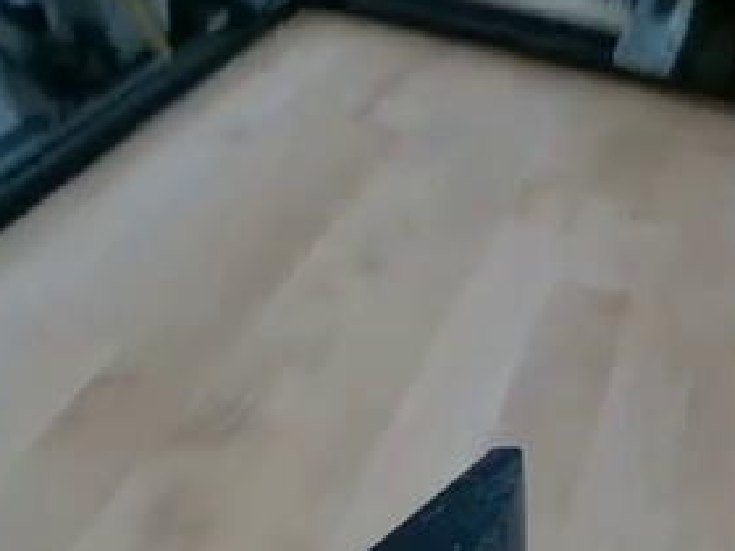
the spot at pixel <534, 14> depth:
784 millimetres
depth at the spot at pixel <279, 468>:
399 millimetres
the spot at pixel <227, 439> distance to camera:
413 millimetres
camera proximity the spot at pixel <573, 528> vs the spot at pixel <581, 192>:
The spot at pixel <573, 528>
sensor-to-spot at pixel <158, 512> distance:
382 millimetres
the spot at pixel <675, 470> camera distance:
389 millimetres
